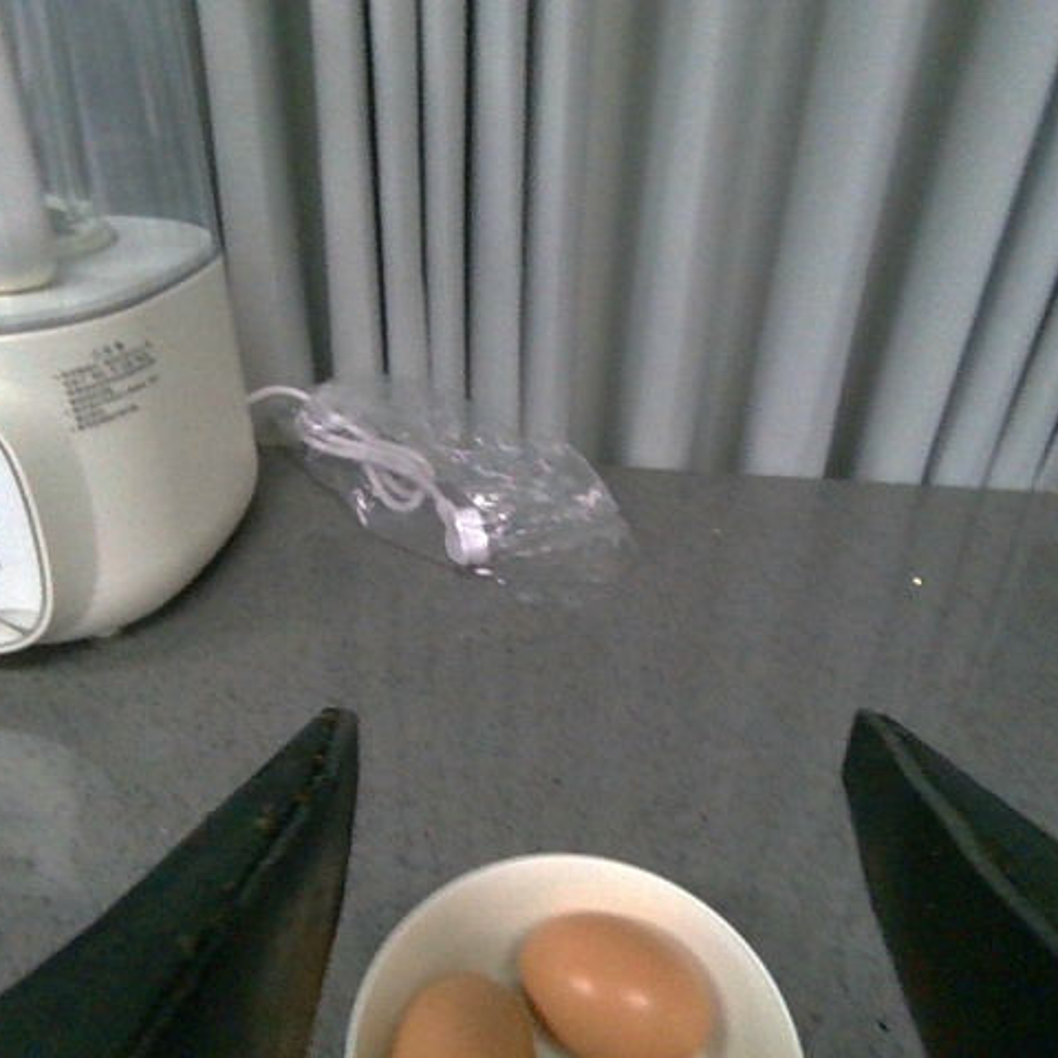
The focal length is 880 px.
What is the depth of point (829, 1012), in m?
0.28
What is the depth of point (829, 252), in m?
0.55
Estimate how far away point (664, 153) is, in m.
0.54
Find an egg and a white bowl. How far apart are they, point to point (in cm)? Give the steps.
Egg: at (616, 990), depth ≈ 24.7 cm
White bowl: at (474, 924), depth ≈ 26.8 cm
Difference across the image ≈ 4.2 cm
Depth difference = 26.8 − 24.7 = 2.1 cm
Straight-line distance = √(difference across the image² + depth difference²) = √(4.2² + 2.1²) = 4.7 cm
